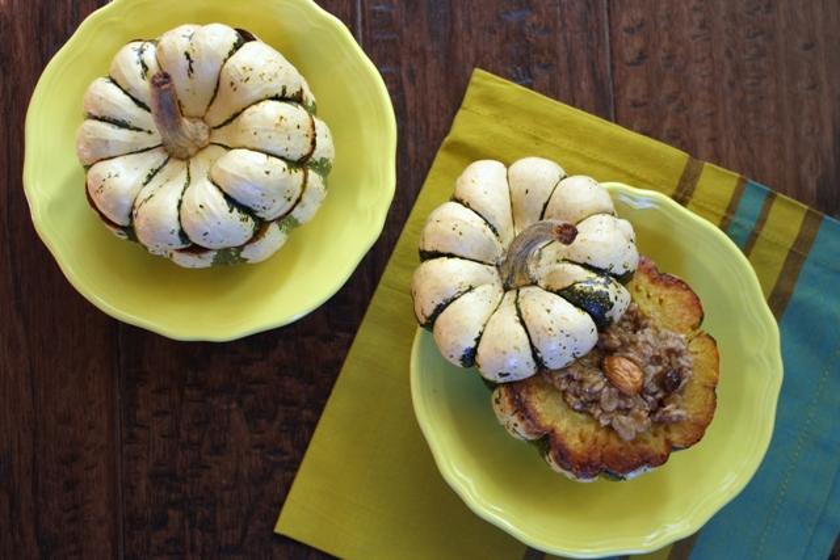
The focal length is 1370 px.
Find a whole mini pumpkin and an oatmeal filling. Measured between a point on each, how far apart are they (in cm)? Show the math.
Whole mini pumpkin: at (202, 147), depth ≈ 66.4 cm
Oatmeal filling: at (654, 374), depth ≈ 65.0 cm
Gap across the image ≈ 24.2 cm
Depth gap = 66.4 − 65.0 = 1.4 cm
Straight-line distance = √(gap across the image² + depth gap²) = √(24.2² + 1.4²) = 24.2 cm
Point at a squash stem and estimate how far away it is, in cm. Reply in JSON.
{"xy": [175, 121], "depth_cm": 63.8}
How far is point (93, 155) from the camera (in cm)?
66.1
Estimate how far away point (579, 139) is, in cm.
75.1
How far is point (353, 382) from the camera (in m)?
0.745
